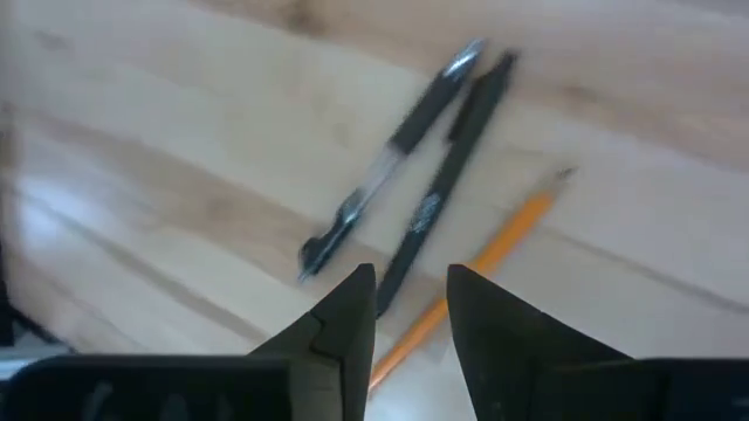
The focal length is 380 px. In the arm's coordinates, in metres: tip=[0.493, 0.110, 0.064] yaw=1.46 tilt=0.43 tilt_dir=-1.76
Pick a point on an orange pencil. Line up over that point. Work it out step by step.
Orange pencil: pixel (497, 250)
Where the gripper would land: (464, 206)
Offset right in the image ~ 0.017 m
Offset up in the image ~ -0.016 m
Image right, in the arm's axes = (cos(yaw), sin(yaw)) = (cos(1.46), sin(1.46)) = (0.111, 0.994)
Image up, in the arm's axes = (-sin(yaw), cos(yaw)) = (-0.994, 0.111)
Move = offset right * image right + offset up * image up = 0.017 * (0.111, 0.994) + (-0.016) * (-0.994, 0.111) = (0.018, 0.015) m
Goal = tip + move = (0.493, 0.110) + (0.018, 0.015) = (0.511, 0.125) m
Distance to move = sqrt(0.018**2 + 0.015**2) = 0.023 m
Lined up before the move (within 0.02 m)? 0.023 >= 0.02, so no
